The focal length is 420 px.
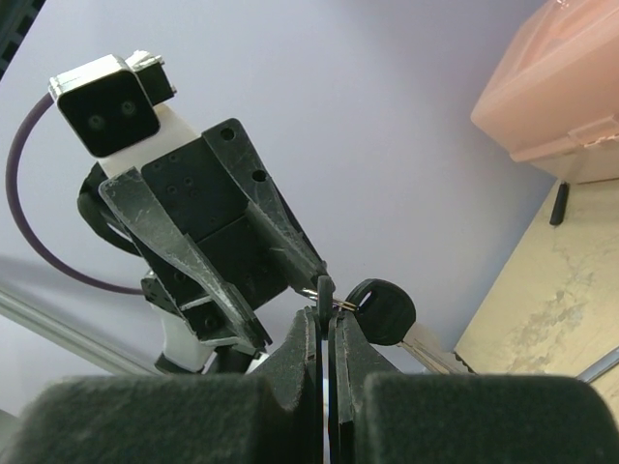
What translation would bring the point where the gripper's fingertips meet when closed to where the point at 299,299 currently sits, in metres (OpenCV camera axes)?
(-0.024, 0.096, 0.627)

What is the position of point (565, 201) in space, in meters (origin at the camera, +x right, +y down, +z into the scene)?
(0.420, -0.050, 0.662)

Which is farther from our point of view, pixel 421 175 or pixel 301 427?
pixel 421 175

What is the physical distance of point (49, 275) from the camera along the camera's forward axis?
0.780 meters

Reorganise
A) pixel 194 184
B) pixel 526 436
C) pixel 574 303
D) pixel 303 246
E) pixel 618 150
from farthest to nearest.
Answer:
pixel 574 303 → pixel 618 150 → pixel 194 184 → pixel 303 246 → pixel 526 436

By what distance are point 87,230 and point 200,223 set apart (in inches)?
24.37

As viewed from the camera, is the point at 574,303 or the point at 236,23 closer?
the point at 574,303

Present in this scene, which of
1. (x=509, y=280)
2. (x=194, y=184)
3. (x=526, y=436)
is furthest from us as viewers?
(x=509, y=280)

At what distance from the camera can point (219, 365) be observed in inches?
22.07

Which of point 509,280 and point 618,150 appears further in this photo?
point 509,280

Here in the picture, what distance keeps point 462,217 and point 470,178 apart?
74mm

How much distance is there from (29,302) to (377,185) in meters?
0.666

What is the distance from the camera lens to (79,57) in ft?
2.447

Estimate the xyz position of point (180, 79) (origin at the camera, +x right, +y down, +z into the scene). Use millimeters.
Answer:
(-224, -266, 748)

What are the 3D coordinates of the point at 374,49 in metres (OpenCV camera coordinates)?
(0.116, -0.323, 0.741)

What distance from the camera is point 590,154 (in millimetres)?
527

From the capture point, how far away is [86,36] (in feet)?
2.437

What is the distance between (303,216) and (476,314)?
36.2 centimetres

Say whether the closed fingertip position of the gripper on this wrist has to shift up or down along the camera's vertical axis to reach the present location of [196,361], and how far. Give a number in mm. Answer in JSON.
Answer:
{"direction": "down", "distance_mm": 134}

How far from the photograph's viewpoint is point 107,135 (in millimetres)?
240

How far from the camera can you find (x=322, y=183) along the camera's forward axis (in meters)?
0.760

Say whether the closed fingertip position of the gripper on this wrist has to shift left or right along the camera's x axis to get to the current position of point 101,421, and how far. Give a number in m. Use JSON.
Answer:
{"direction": "left", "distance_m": 0.022}

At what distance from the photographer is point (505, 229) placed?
2.496ft

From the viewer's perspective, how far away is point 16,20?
8.397 ft

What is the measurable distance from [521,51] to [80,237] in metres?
0.774

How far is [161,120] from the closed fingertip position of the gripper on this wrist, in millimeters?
169

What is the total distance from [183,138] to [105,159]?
4.6 centimetres
